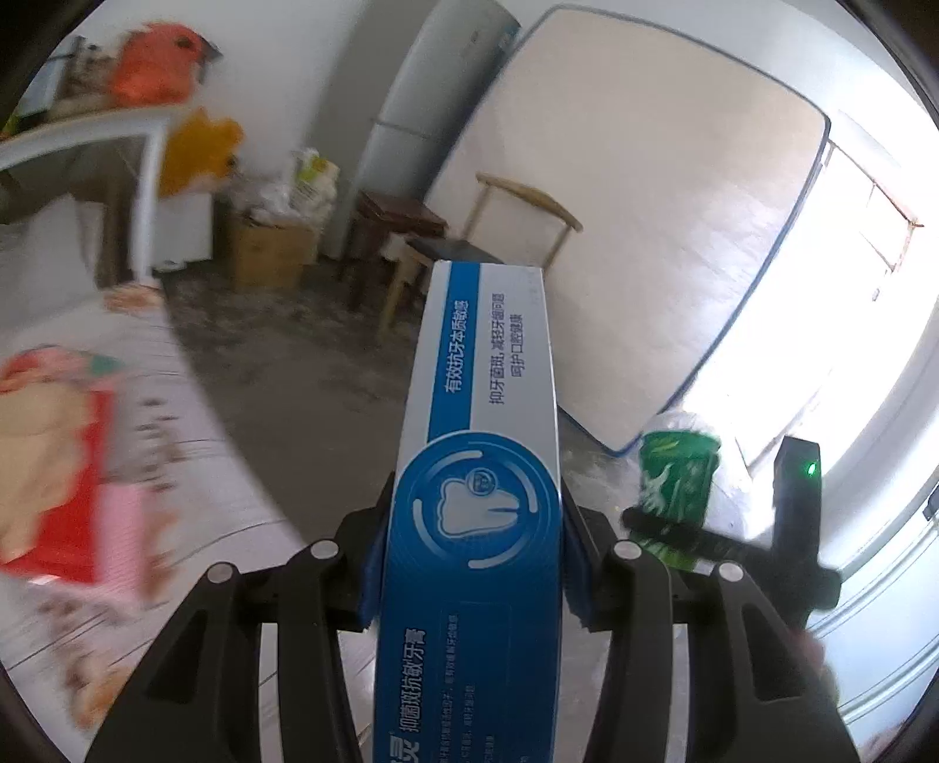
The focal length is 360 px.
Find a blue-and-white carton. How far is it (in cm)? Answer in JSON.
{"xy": [470, 594], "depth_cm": 8.3}
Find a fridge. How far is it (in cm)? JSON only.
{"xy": [373, 138], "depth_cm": 121.8}
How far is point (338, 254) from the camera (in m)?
1.510
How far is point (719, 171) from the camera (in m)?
0.858
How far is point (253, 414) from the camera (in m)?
0.796
